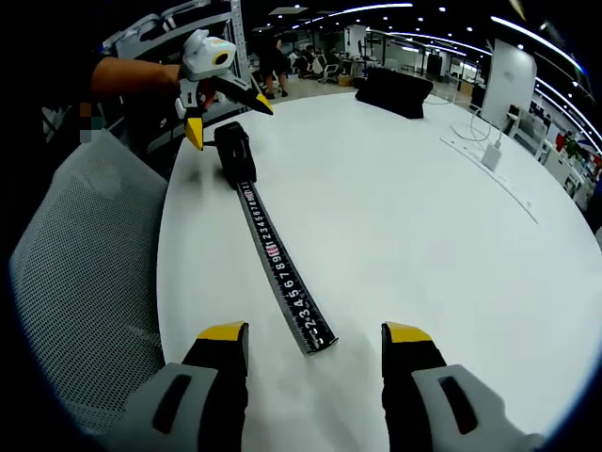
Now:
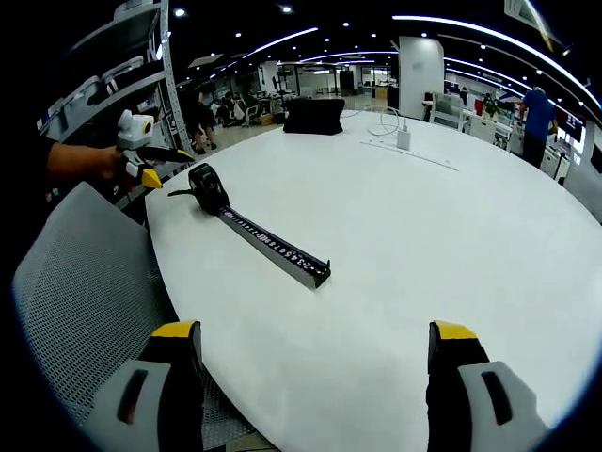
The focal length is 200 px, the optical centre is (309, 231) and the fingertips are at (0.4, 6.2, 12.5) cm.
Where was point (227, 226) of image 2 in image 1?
[240, 206]
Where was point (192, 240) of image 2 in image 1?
[203, 210]
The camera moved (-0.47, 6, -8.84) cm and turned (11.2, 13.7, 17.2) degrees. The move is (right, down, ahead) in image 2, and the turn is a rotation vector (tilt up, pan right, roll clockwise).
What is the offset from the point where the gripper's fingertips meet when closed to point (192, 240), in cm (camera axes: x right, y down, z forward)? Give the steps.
Same point in image 1: (203, 210)
Lens distortion: noticeable, but triangulation still works here
Without the rotation = (203, 210) rotated by (-11.2, -13.7, -17.2) degrees = (134, 296)
Parallax in x = 134 - 192 = -58 px
Pixels from centre = 134 - 309 = -175 px
Depth = (focal length · move right - pixels from centre · move ahead) / parallax = (200 · (-0.47) - (-175) · (-8.84)) / (-58) = (-94 - 1547) / (-58) = -1641 / (-58) = 28.3 cm
Right of the camera ≈ -18.8 cm
Down from the camera ≈ 1.5 cm
From the fingertips = (right, down, depth) - fingertips = (-18.8, 1.5, 28.3) - (0.4, 6.2, 12.5) = (-19.2, -4.7, 15.8) cm
If I closed now, would that point be between the fingertips? no
